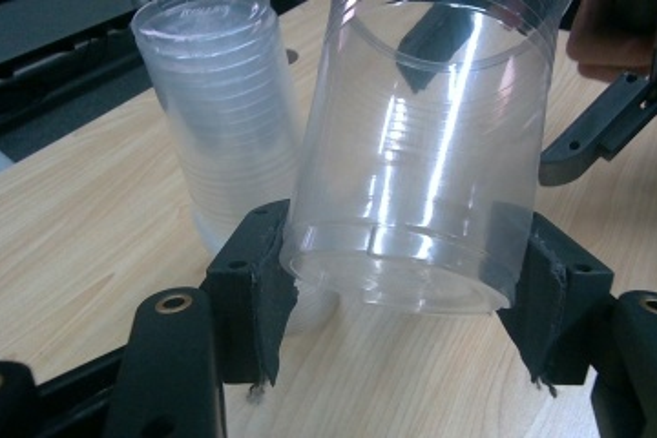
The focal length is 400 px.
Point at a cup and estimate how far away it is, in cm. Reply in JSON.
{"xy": [409, 223], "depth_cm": 7.0}
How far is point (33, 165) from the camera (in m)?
0.377
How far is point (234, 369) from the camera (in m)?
0.078
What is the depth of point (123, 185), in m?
0.353
